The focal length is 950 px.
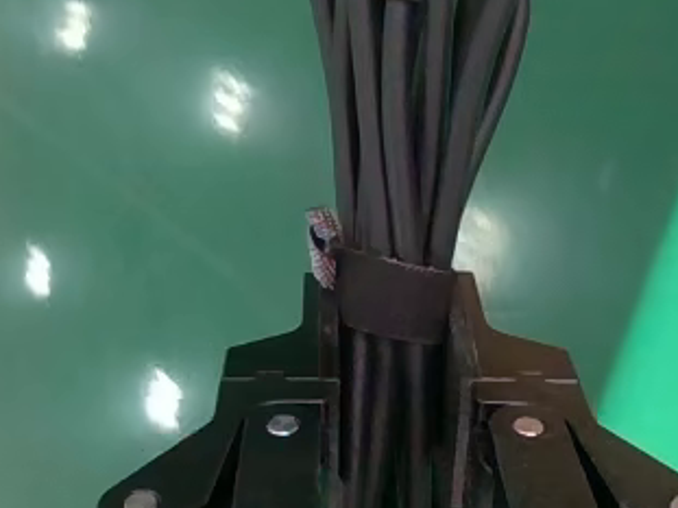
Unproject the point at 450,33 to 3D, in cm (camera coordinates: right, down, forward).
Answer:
(1.7, -3.3, 14.2)

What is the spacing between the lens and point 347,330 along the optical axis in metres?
0.15

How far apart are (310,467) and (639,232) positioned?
1.157ft

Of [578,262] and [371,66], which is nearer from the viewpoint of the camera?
[371,66]

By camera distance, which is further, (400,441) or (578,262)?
(578,262)

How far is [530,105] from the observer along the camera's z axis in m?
0.47

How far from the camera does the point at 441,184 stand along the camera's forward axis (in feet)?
0.48

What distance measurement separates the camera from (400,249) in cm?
14.7

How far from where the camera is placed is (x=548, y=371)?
13.9 centimetres

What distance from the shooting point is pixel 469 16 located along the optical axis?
146 millimetres

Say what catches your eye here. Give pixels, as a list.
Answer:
- data cable (402, 40)

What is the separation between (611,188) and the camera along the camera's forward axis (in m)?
0.44

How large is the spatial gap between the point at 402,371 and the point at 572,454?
0.04 meters

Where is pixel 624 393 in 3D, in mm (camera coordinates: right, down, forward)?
(134, 66, 443)

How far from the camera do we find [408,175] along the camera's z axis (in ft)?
0.47

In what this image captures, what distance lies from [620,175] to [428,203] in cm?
31.6

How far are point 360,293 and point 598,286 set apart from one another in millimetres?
326
